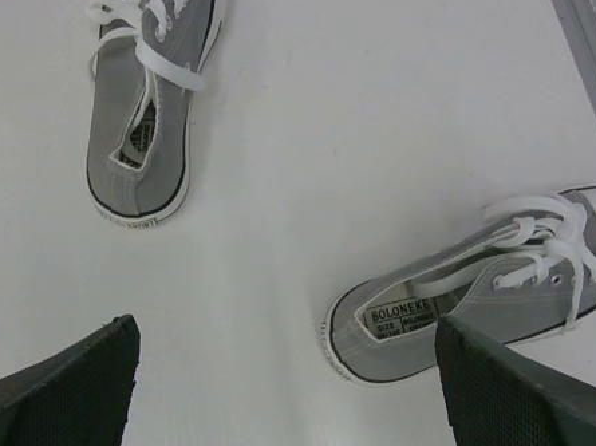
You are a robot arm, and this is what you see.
Q1. Side of the grey sneaker at [556, 256] with respect to the end effector: left or right?
A1. right

Q2. how far is the grey sneaker at [556, 256] in front of gripper along the direction its pointing
[centimetres] Leave out the unit.
A2. 11.4

